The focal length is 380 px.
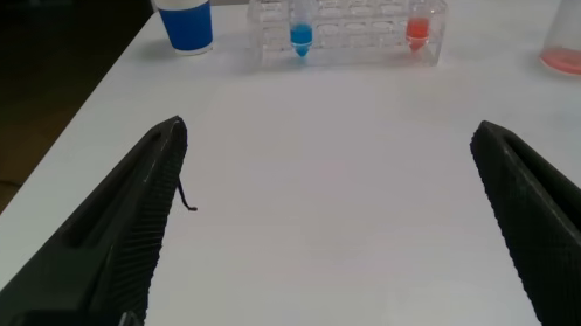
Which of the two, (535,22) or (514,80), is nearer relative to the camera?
(514,80)

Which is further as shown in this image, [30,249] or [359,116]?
[359,116]

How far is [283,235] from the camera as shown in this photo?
0.987ft

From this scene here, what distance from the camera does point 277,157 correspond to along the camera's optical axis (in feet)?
1.199

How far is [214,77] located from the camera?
48.1 centimetres

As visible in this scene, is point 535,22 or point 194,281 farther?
point 535,22

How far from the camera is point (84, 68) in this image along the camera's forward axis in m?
2.168

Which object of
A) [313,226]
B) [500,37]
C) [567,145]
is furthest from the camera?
[500,37]

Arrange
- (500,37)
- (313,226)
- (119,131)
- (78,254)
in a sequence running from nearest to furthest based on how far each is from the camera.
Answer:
(78,254) < (313,226) < (119,131) < (500,37)

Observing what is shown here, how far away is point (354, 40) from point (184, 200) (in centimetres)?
28.8

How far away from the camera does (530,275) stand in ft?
0.286

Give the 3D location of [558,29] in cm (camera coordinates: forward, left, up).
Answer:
(43.4, -31.8, 15.8)

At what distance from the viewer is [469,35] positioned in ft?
1.735

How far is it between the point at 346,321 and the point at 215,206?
0.469 ft

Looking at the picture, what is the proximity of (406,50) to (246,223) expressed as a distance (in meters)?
0.316

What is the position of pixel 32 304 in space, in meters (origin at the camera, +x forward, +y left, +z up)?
(0.063, 0.043, -0.023)

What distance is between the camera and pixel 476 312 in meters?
0.249

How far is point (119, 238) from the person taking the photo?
7.5 cm

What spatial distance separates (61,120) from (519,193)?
2.077 meters

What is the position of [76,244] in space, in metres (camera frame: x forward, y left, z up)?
(0.075, 0.042, -0.016)

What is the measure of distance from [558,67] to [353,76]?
9.75 inches

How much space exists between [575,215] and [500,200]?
0.020 metres

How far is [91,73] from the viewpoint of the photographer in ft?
6.985
